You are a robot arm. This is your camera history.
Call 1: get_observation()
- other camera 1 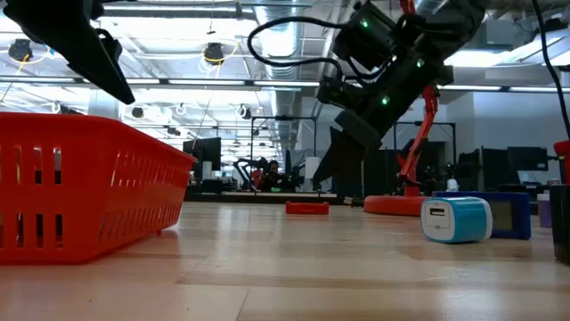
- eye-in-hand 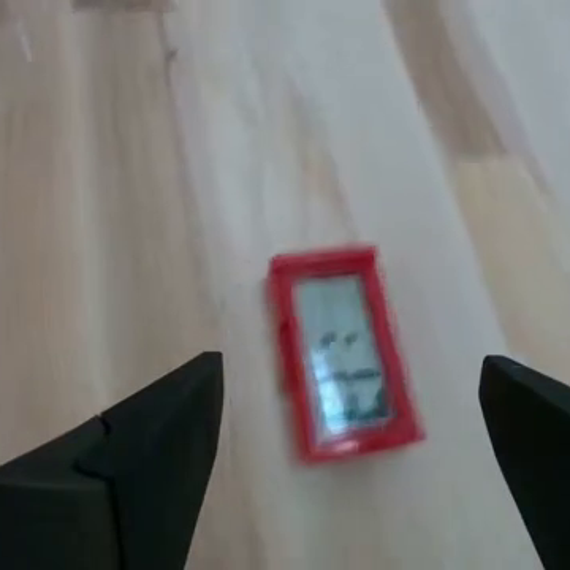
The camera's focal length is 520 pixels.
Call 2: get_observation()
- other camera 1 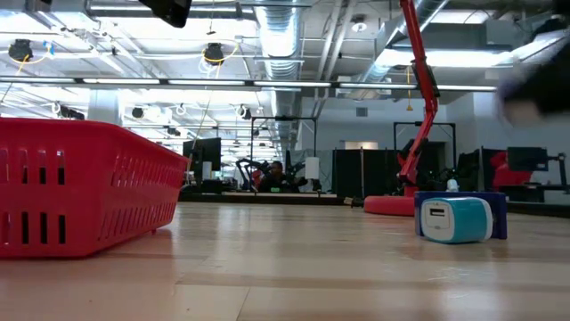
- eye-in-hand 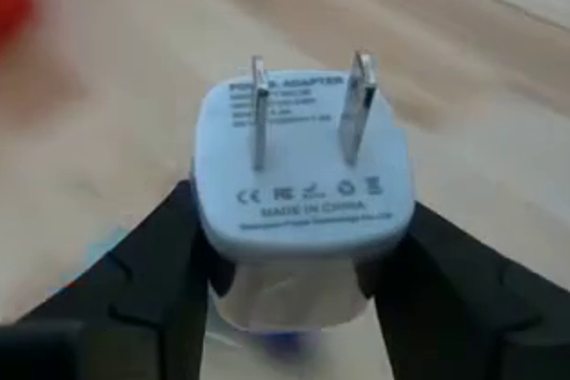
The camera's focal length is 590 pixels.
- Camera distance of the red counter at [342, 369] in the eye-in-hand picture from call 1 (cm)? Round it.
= 15
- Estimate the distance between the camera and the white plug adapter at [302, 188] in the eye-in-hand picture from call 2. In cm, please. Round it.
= 8
